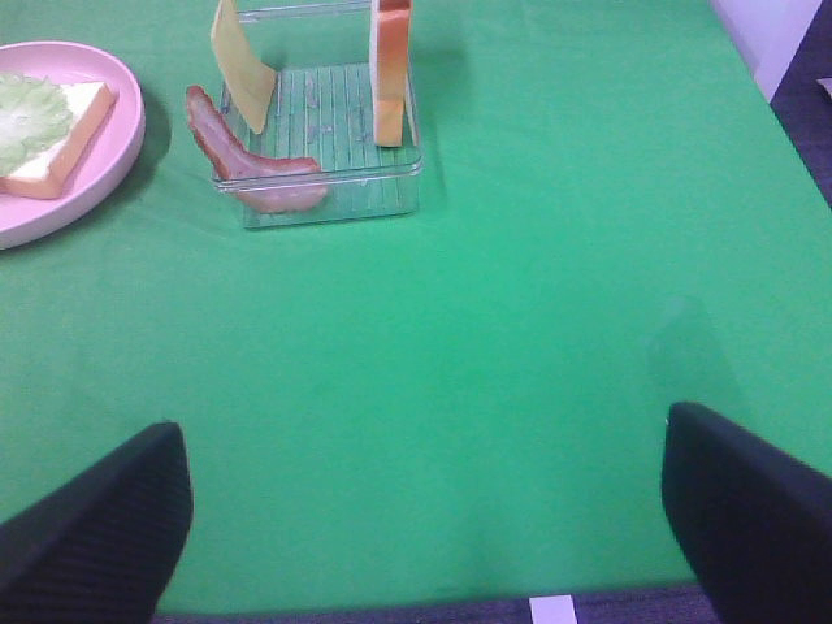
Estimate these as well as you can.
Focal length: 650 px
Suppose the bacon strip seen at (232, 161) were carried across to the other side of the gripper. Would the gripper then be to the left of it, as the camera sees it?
Yes
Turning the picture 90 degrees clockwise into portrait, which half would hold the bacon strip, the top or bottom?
Top
